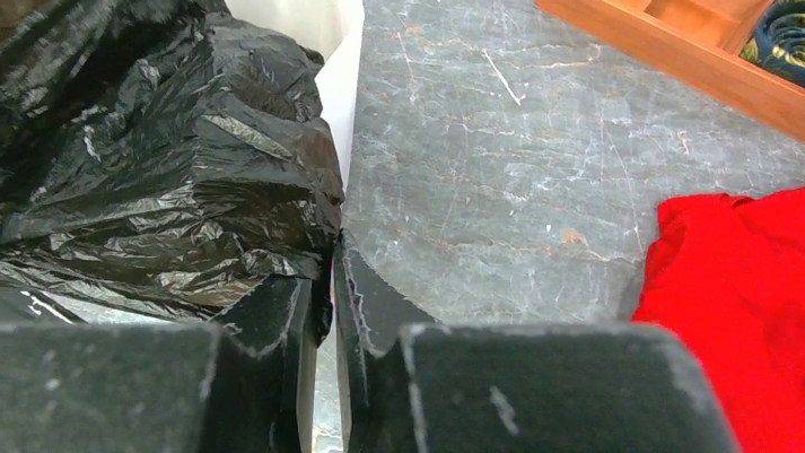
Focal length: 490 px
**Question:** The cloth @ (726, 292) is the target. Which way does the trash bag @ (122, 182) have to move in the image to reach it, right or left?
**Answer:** right

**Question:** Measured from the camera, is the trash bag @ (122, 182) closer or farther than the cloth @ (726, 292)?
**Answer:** closer

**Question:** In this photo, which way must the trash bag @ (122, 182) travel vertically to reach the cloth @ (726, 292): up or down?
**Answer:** down

